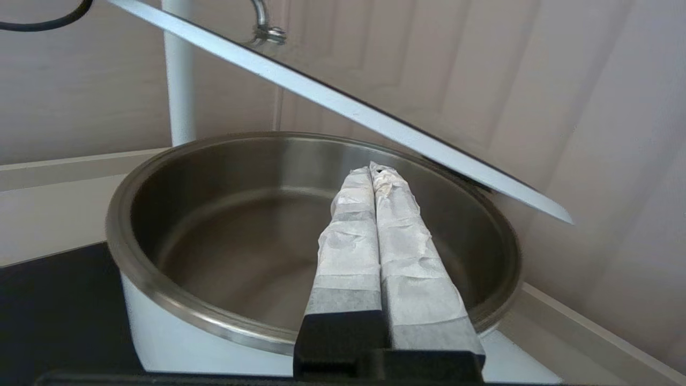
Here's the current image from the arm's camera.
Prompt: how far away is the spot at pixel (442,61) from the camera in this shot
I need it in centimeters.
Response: Roughly 43.7 centimeters.

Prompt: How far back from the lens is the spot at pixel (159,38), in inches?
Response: Roughly 20.7 inches.

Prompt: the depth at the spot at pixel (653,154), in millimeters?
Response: Roughly 298 millimeters.

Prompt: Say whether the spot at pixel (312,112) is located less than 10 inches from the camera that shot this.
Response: No.

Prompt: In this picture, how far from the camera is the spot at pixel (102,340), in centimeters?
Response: Roughly 25.6 centimeters.

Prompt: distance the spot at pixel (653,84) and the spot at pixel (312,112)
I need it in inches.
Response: Roughly 19.1 inches.

